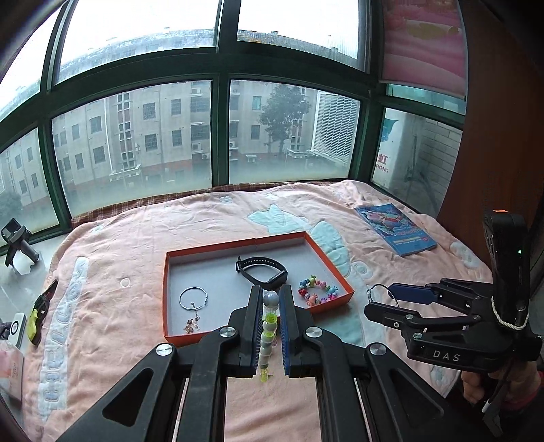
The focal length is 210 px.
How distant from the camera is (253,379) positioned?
22.0cm

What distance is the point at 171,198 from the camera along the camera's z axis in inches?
23.97

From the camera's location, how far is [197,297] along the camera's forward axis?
32.6 centimetres

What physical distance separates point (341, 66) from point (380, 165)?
0.63m

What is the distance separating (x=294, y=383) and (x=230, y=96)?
0.71m

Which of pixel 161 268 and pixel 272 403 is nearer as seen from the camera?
pixel 272 403

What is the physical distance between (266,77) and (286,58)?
94 mm

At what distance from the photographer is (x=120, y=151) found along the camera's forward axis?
480 mm

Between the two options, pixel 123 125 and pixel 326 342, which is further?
pixel 123 125

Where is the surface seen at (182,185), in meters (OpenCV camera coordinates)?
(-0.302, -0.170, 0.640)

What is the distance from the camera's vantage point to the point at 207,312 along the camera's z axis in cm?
30.3

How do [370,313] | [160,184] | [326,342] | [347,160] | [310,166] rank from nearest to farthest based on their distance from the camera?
1. [326,342]
2. [370,313]
3. [160,184]
4. [310,166]
5. [347,160]

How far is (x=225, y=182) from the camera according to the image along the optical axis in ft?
2.24

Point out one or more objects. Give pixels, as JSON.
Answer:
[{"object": "beaded chain", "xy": [266, 334]}, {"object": "green-framed window", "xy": [219, 136]}]

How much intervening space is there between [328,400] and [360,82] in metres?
0.93

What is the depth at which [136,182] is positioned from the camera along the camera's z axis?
0.56m

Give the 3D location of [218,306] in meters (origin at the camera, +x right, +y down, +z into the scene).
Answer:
(-0.087, 0.113, 0.315)

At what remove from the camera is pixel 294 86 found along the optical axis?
0.58m
